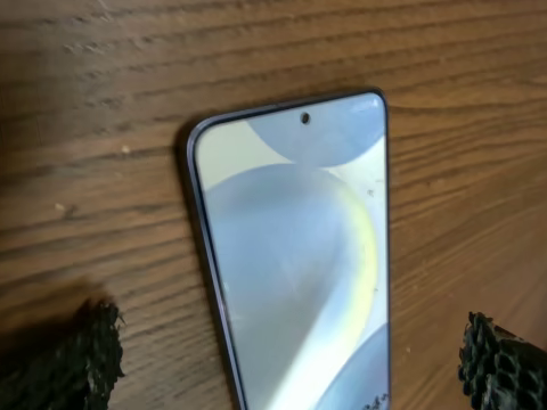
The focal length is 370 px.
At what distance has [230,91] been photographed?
104 millimetres

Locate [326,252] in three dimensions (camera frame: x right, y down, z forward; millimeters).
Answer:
(19, 17, 129)

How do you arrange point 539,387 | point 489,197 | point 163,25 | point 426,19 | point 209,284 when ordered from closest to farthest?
point 539,387 → point 163,25 → point 209,284 → point 426,19 → point 489,197

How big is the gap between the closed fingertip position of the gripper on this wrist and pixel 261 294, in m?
0.024

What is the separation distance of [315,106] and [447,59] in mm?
85

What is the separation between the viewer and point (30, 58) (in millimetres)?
77

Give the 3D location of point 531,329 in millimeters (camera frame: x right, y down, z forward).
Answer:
(235, 114, 322)

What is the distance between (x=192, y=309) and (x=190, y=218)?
2.9cm

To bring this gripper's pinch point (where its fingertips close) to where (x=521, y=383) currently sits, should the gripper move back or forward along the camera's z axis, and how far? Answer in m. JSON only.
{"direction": "back", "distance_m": 0.022}

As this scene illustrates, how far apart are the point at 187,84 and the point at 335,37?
0.054 m

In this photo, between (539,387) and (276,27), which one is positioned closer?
(539,387)

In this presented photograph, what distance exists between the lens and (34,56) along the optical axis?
78mm

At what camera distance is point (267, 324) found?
12.1cm

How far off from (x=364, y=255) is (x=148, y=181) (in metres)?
0.085

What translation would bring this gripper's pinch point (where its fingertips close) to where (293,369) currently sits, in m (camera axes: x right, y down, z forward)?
(0.003, 0.026, 0.039)

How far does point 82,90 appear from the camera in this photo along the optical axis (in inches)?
3.30

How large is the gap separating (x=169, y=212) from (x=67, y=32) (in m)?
0.047

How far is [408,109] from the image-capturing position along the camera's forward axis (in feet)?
0.491

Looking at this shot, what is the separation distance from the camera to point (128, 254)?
9.8cm

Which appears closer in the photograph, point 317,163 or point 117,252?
point 117,252

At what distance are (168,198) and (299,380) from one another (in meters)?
0.086

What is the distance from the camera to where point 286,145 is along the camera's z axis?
0.357 ft

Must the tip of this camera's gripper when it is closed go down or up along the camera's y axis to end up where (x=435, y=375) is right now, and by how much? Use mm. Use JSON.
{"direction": "down", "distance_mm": 72}

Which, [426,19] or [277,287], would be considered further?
[426,19]

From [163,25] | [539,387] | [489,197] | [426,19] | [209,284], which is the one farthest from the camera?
[489,197]

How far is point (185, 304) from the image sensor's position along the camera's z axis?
4.36 inches

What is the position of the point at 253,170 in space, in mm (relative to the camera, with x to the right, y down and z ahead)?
(-6, -10, 105)
